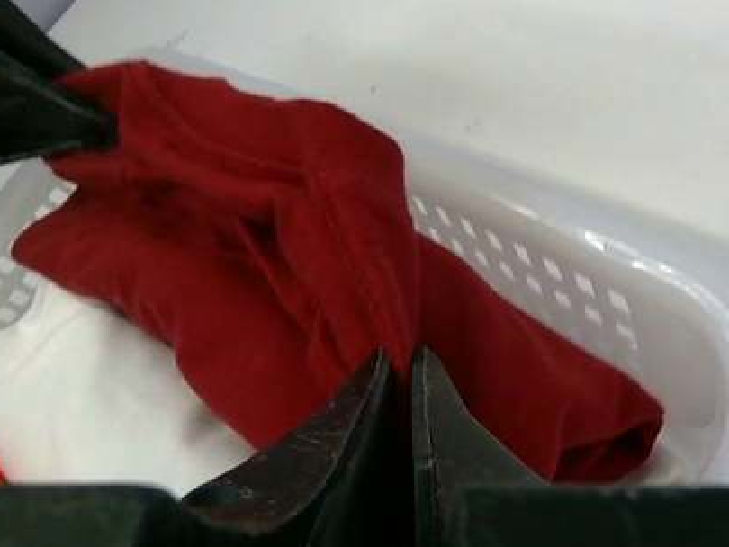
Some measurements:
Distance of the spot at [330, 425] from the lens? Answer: That's 103mm.
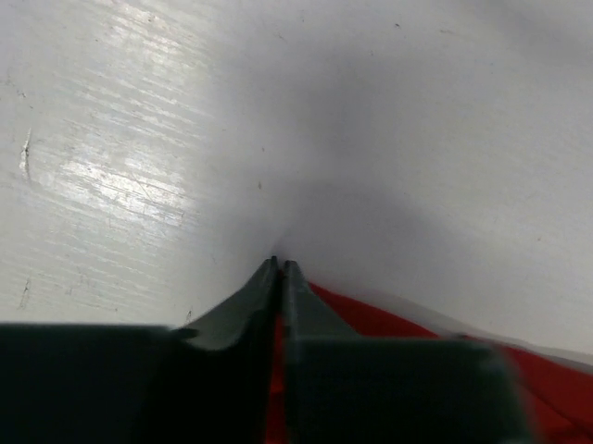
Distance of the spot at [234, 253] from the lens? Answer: That's 147mm.
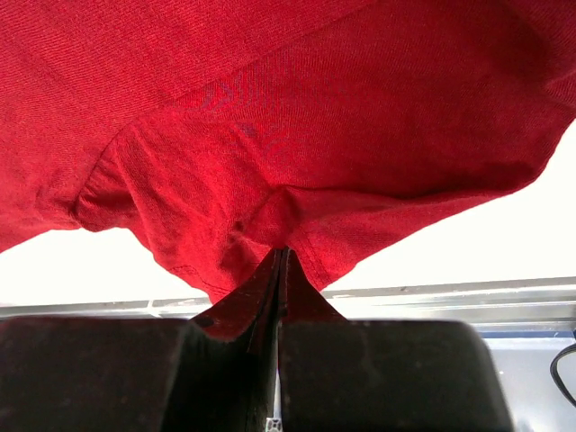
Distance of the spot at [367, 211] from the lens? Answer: That's 148mm.
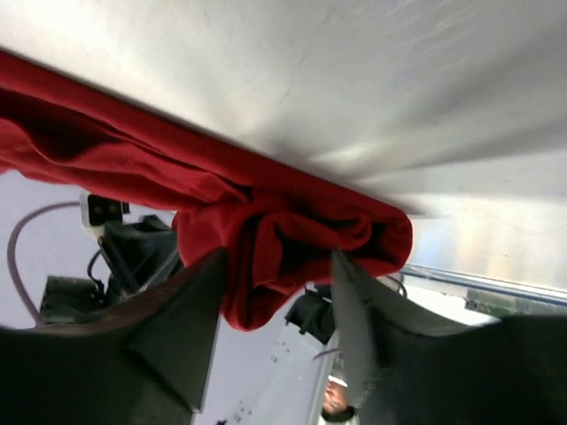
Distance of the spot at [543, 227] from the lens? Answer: That's 131mm.
